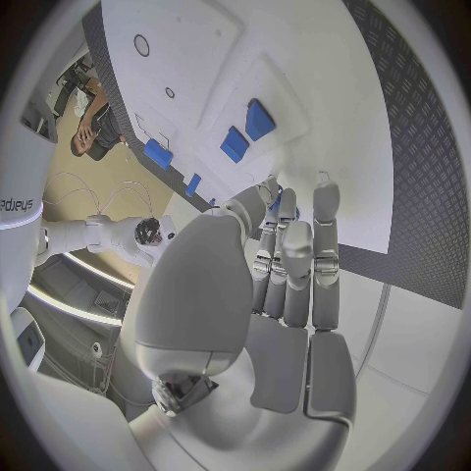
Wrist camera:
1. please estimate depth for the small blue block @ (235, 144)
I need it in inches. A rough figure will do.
4 in
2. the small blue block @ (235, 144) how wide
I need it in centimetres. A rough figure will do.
2 cm
